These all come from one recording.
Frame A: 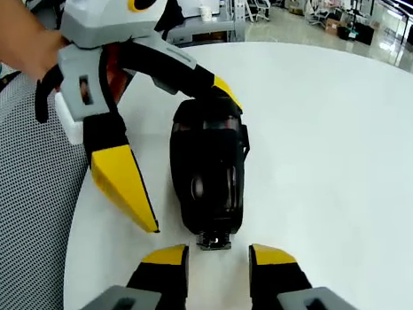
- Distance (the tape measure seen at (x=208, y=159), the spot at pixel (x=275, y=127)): 0.136 metres
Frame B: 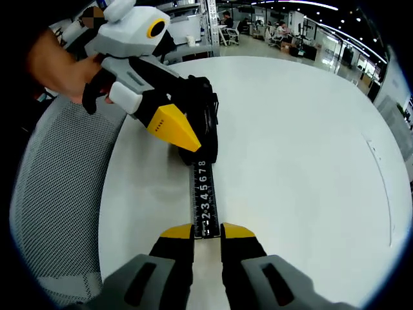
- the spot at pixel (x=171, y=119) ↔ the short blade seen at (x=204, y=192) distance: 0.076 metres
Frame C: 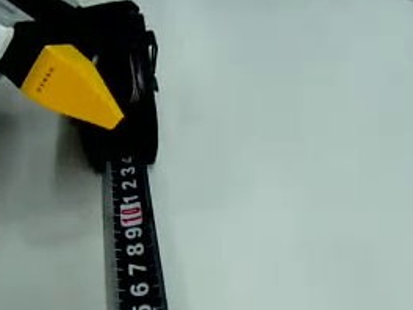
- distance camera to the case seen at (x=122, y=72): 0.163 metres
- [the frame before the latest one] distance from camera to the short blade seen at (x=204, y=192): 0.132 metres
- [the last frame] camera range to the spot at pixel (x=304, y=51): 0.315 metres
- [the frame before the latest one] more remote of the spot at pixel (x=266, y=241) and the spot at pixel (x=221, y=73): The spot at pixel (x=221, y=73)
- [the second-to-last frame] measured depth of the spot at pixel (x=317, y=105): 0.223 metres
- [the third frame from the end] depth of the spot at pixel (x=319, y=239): 0.127 metres
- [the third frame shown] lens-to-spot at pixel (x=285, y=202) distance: 0.183 metres
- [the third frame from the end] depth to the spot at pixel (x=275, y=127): 0.213 metres
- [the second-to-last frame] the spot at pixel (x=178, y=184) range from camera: 0.160 metres
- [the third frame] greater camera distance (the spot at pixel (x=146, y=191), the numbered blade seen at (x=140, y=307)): The spot at pixel (x=146, y=191)
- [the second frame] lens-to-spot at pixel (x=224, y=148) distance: 0.181 metres
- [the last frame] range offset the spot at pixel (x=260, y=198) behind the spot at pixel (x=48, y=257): 0.031 metres
